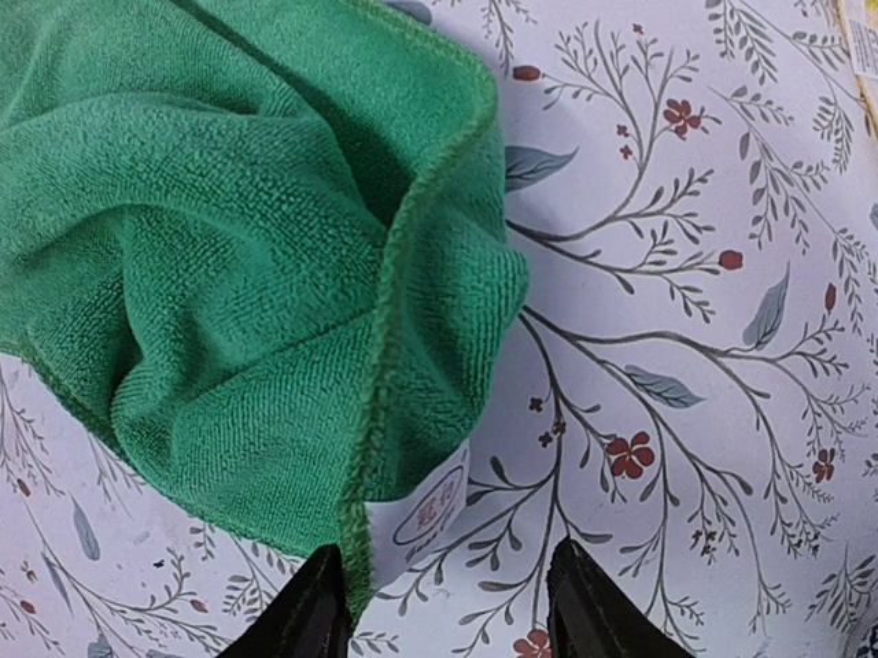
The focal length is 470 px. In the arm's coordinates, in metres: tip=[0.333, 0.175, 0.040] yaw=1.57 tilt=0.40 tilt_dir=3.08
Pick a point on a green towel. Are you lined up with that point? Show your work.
Green towel: pixel (264, 281)
Spot straight below the gripper: (446, 543)
Gap right in the picture ≈ -0.037 m
Gap up in the picture ≈ 0.063 m
Picture right, in the arm's axes = (cos(yaw), sin(yaw)) = (cos(1.57), sin(1.57)) = (0.001, 1.000)
Picture up, in the arm's axes = (-sin(yaw), cos(yaw)) = (-1.000, 0.001)
Move = gap right × picture right + gap up × picture up = -0.037 × (0.001, 1.000) + 0.063 × (-1.000, 0.001) = (-0.063, -0.037) m
New position = tip + move = (0.333, 0.175) + (-0.063, -0.037) = (0.270, 0.138) m
Length of the move = √((-0.063)² + (-0.037)²) = 0.073 m
Lined up (within 0.02 m)? 0.073 ≥ 0.02, so no
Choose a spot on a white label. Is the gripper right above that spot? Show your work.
White label: pixel (406, 527)
Spot straight below the gripper: (446, 543)
Gap right in the picture ≈ -0.008 m
Gap up in the picture ≈ 0.011 m
Picture right, in the arm's axes = (cos(yaw), sin(yaw)) = (cos(1.57), sin(1.57)) = (0.001, 1.000)
Picture up, in the arm's axes = (-sin(yaw), cos(yaw)) = (-1.000, 0.001)
Move = gap right × picture right + gap up × picture up = -0.008 × (0.001, 1.000) + 0.011 × (-1.000, 0.001) = (-0.011, -0.008) m
New position = tip + move = (0.333, 0.175) + (-0.011, -0.008) = (0.322, 0.167) m
Length of the move = √((-0.011)² + (-0.008)²) = 0.014 m
Lined up (within 0.02 m)? 0.014 < 0.02, so yes
